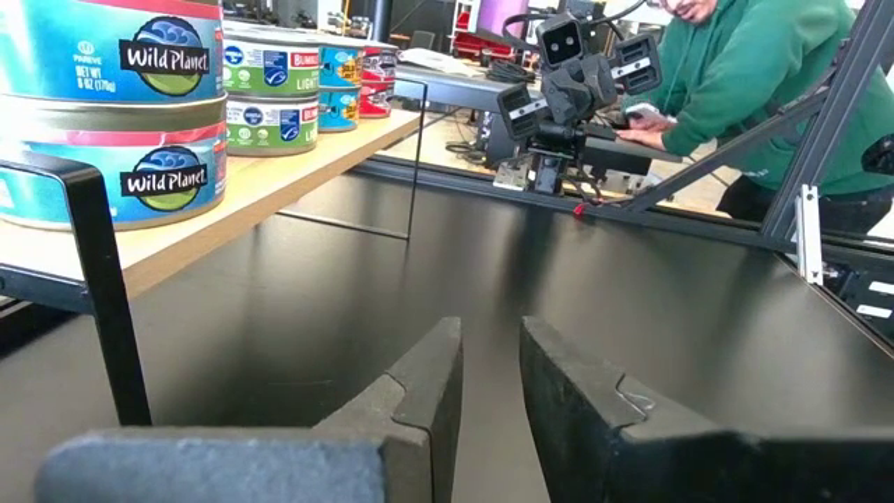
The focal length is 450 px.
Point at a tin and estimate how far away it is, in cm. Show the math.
Pixel: (271, 125)
Endpoints: (272, 99), (272, 155)
Apparent size = 155 - 99 = 56 px
Real size: about 3.2 cm
Distance from the camera = focal length * real size / apparent size = 450 * 3.2 / 56 = 25.7 cm
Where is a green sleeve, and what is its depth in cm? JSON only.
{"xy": [672, 56], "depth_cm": 91.8}
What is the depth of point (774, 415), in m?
0.361
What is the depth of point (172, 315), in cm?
37.6
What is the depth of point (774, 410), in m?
0.368
